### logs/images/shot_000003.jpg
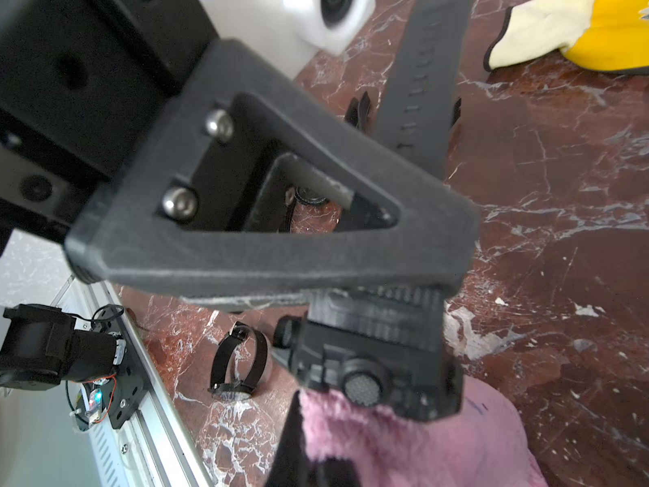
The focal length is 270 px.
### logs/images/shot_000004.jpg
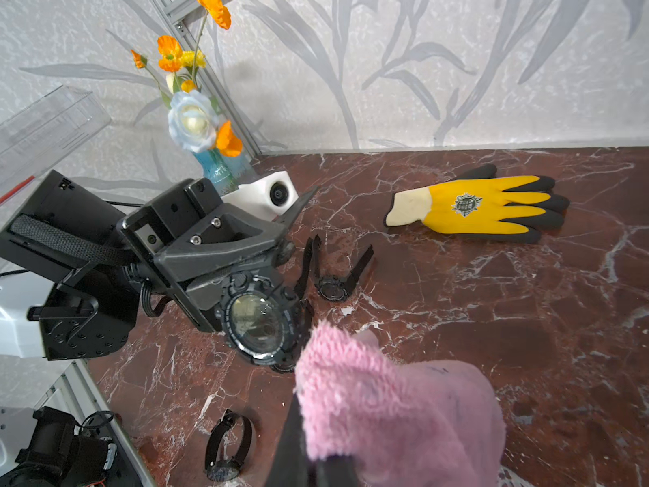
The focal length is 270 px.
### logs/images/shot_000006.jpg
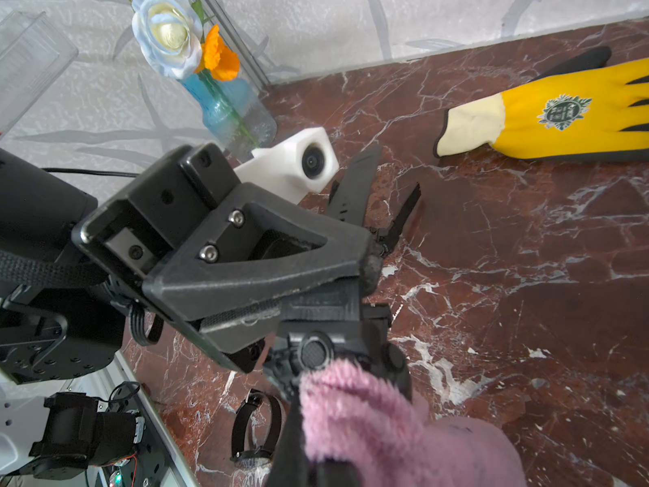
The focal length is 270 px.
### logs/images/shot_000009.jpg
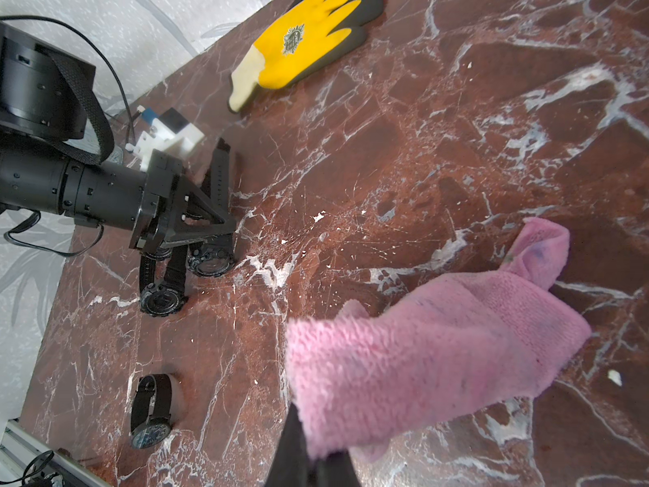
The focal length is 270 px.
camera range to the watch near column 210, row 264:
32.5 centimetres.
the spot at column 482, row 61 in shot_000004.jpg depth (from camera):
46.9 centimetres.
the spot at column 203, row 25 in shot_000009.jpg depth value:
54.2 centimetres.
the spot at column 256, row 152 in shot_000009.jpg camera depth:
38.2 centimetres.
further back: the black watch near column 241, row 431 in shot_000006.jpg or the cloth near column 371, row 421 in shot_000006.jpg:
The black watch.
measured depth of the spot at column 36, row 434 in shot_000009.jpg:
47.9 centimetres.
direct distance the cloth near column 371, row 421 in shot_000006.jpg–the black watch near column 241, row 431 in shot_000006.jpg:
33.3 centimetres.
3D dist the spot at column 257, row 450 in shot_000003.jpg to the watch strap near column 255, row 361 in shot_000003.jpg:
7.8 centimetres.
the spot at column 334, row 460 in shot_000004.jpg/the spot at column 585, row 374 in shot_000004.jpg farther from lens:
The spot at column 585, row 374 in shot_000004.jpg.
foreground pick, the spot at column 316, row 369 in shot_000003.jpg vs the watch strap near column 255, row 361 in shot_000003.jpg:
The spot at column 316, row 369 in shot_000003.jpg.
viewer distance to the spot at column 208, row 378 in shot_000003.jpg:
32.2 centimetres.
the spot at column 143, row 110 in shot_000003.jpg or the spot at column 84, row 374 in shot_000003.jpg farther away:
The spot at column 84, row 374 in shot_000003.jpg.
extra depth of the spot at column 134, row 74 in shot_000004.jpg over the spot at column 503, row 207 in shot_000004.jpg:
22.9 centimetres.
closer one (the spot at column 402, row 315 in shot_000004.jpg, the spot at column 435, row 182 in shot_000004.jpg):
The spot at column 402, row 315 in shot_000004.jpg.
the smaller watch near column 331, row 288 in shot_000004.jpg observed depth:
43.5 centimetres.
